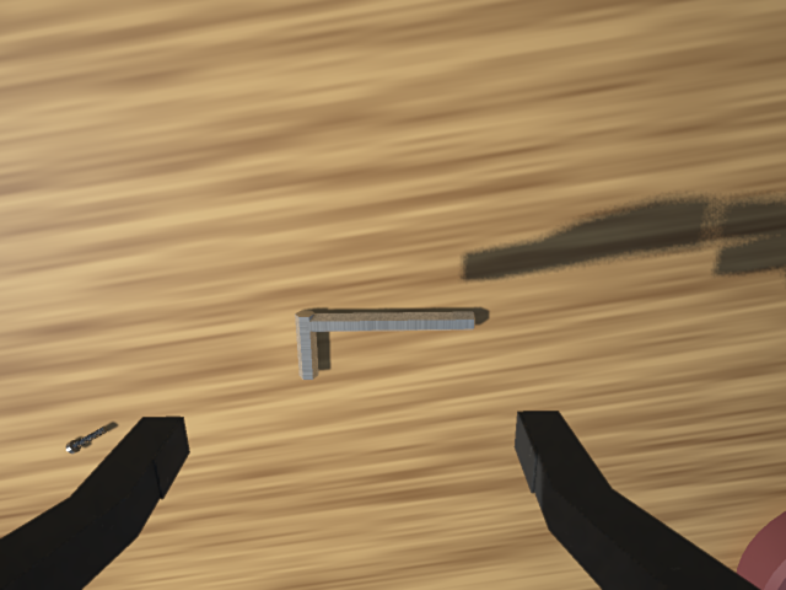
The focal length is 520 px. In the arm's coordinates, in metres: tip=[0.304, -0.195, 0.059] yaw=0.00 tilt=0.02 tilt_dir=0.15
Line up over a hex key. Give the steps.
Hex key: at (367, 323)
Spot straight below the gripper: (362, 303)
Error right in the image: about 0.002 m
Error up in the image: about -0.006 m
Image right, in the arm's axes = (cos(yaw), sin(yaw)) = (cos(0.00), sin(0.00)) = (1.000, 0.000)
Image up, in the arm's axes = (-sin(yaw), cos(yaw)) = (0.000, 1.000)
Move = error right * image right + error up * image up = 0.002 * (1.000, 0.000) + (-0.006) * (0.000, 1.000) = (0.002, -0.006) m
New position = tip + move = (0.304, -0.195) + (0.002, -0.006) = (0.306, -0.201) m
Distance to move = sqrt(0.002^2 + (-0.006)^2) = 0.006 m
Lined up before the move (within 0.02 m)? 0.006 < 0.02, so yes
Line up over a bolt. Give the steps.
Bolt: at (77, 444)
Spot straight below the gripper: (362, 303)
Error right in the image: about -0.124 m
Error up in the image: about -0.059 m
Image right, in the arm's axes = (cos(yaw), sin(yaw)) = (cos(0.00), sin(0.00)) = (1.000, 0.000)
Image up, in the arm's axes = (-sin(yaw), cos(yaw)) = (0.000, 1.000)
Move = error right * image right + error up * image up = -0.124 * (1.000, 0.000) + (-0.059) * (0.000, 1.000) = (-0.124, -0.059) m
New position = tip + move = (0.304, -0.195) + (-0.124, -0.059) = (0.180, -0.254) m
Distance to move = sqrt((-0.124)^2 + (-0.059)^2) = 0.137 m
Lined up before the move (within 0.02 m)? 0.137 >= 0.02, so no
